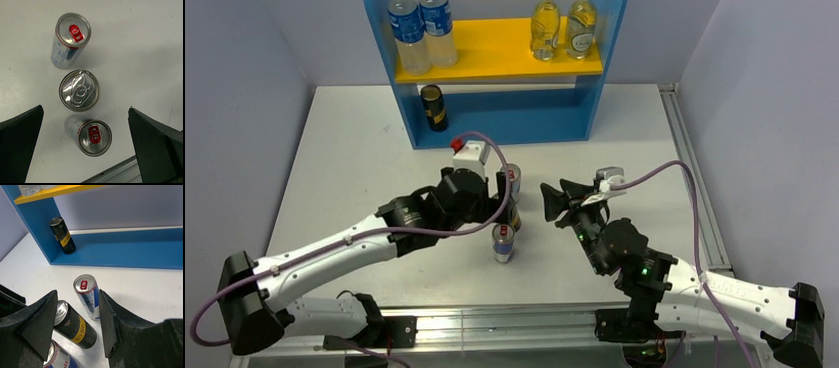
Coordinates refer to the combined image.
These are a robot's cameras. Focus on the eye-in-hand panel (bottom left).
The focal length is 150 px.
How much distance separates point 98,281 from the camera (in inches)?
19.77

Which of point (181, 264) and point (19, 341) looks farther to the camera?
point (181, 264)

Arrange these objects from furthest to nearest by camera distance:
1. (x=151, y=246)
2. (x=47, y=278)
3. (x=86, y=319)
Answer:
1. (x=47, y=278)
2. (x=151, y=246)
3. (x=86, y=319)

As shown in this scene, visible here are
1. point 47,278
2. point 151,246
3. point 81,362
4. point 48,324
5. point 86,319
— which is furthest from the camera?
point 47,278

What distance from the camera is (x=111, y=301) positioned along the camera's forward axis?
11.3 cm

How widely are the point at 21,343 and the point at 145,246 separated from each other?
0.55 metres

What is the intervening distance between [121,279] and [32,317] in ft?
1.39

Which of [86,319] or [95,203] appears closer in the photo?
[86,319]

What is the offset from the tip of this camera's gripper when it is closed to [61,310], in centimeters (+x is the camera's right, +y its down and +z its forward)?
(-4.3, 4.6, 13.1)

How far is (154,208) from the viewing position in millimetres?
568

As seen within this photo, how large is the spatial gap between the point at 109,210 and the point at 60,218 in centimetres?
22.1

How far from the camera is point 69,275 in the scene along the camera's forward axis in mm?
560

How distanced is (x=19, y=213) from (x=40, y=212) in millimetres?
95

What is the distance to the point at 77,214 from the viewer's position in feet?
2.29

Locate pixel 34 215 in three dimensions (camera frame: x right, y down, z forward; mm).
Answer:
(-201, -218, 518)

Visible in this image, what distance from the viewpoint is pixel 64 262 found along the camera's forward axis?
60.4cm

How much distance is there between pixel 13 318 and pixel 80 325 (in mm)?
241

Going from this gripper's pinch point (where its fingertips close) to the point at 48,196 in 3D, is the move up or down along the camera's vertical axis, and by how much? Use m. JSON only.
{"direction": "up", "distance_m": 0.231}

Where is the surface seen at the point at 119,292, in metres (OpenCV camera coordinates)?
(0.082, 0.048, 0.453)

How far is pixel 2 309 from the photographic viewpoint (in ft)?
0.56

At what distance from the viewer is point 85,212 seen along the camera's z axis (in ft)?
2.22

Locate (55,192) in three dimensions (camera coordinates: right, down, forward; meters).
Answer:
(-0.093, -0.215, 0.373)

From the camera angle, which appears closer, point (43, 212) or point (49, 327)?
point (49, 327)

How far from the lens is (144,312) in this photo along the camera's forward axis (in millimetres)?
394

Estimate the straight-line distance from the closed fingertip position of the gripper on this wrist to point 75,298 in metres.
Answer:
0.34

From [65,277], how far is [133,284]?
24.7cm

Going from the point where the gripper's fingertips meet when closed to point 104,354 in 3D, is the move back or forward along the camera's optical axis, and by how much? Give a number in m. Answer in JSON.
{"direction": "forward", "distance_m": 0.202}
